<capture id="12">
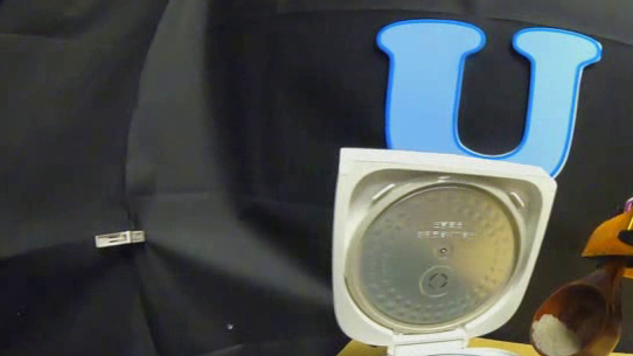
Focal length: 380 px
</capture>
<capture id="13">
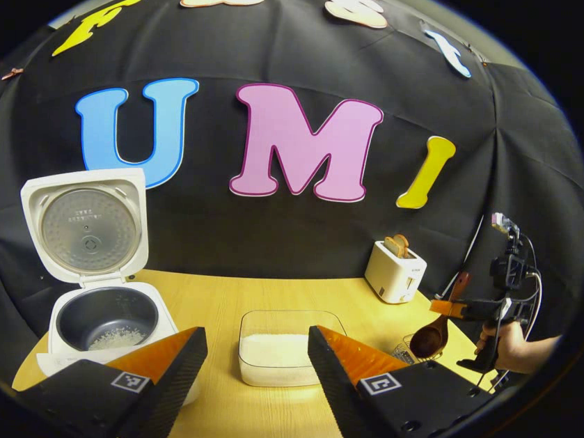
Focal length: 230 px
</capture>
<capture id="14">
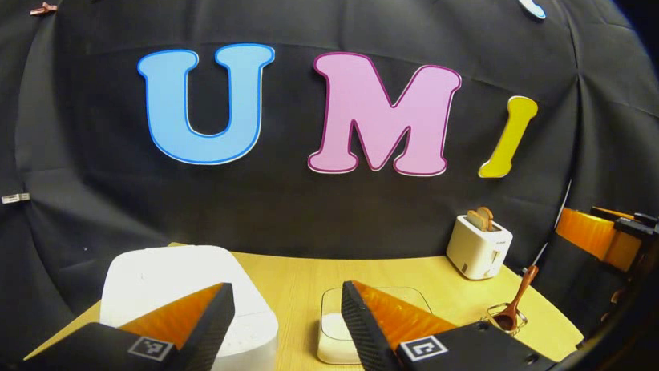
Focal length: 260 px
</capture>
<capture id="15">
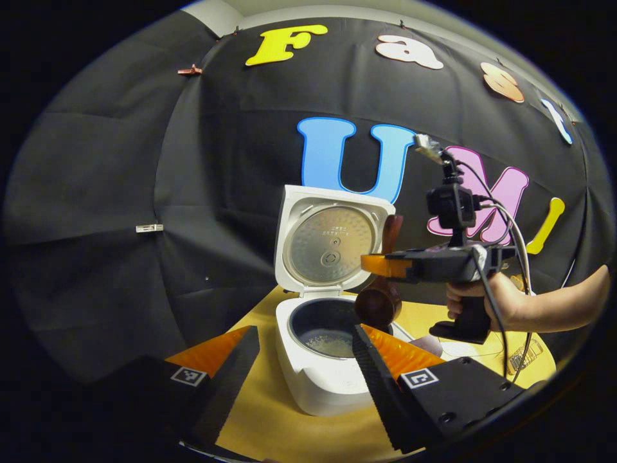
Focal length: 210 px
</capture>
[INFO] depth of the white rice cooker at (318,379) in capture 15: 0.17 m
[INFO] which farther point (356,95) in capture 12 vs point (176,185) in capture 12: Point (176,185) in capture 12
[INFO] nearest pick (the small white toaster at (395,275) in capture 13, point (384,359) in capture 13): Point (384,359) in capture 13
